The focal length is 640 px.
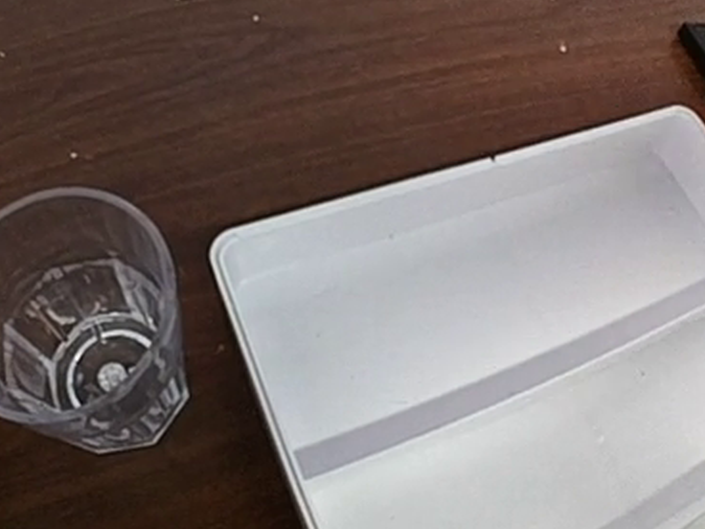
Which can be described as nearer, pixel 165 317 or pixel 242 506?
pixel 165 317

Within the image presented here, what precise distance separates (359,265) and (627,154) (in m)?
0.169

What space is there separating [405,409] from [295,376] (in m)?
0.049

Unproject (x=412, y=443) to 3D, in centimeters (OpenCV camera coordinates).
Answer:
(2.6, 7.6, 26.7)

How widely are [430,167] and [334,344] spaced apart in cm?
11.2

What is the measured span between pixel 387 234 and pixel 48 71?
0.762ft

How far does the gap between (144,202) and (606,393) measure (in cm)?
24.4

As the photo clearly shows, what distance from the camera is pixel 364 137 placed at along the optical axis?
0.345 metres

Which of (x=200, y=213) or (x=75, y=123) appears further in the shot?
(x=75, y=123)

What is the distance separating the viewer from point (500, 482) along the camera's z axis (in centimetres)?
26.1

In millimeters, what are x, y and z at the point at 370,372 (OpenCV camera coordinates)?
(8, 47, 281)

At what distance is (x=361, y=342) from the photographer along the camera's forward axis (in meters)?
0.288

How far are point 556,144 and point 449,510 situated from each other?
0.594ft

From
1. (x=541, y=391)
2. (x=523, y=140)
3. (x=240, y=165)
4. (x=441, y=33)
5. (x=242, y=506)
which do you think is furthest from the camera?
(x=441, y=33)

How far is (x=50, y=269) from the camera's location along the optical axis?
0.228 meters

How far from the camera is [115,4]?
0.386 metres

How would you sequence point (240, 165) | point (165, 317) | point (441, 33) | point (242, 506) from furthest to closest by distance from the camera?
point (441, 33)
point (240, 165)
point (242, 506)
point (165, 317)

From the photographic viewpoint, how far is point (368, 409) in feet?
0.895

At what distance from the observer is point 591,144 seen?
31.6cm

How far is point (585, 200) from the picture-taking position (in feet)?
1.095

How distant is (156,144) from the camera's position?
0.333 metres

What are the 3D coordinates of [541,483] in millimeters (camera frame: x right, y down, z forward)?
(81, 95, 261)

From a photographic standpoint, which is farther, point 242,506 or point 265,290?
point 265,290
